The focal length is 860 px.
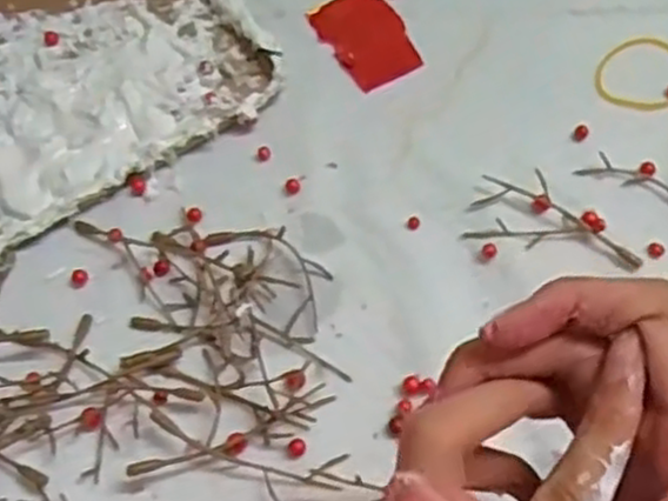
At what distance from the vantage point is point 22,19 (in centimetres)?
47.4

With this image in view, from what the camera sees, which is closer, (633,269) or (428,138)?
(633,269)

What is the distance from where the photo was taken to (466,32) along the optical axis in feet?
1.510

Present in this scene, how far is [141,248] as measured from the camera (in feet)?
1.327

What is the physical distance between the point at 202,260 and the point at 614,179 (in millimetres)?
201

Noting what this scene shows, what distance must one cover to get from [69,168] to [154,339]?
97 millimetres

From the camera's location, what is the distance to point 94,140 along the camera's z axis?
1.403ft

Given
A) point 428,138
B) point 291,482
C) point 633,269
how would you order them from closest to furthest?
point 291,482 → point 633,269 → point 428,138

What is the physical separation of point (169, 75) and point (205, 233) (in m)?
0.089

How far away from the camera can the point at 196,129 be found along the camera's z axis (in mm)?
424

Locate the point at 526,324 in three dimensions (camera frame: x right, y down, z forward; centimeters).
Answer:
(4.9, 1.9, 21.8)

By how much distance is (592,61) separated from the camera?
44.9 cm

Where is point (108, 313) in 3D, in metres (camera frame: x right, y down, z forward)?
(-0.100, 0.028, 0.395)

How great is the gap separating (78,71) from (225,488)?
0.745 feet

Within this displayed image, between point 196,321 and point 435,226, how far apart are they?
4.64 inches

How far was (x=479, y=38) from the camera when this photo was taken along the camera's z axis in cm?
45.8

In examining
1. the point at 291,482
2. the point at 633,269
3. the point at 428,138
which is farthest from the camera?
the point at 428,138

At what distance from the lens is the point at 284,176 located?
0.425m

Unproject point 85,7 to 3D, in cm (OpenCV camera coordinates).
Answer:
(-13.3, -13.1, 47.7)

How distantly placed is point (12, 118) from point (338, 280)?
18.5cm

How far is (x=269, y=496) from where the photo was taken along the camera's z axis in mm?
351

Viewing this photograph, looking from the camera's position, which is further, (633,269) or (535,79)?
(535,79)
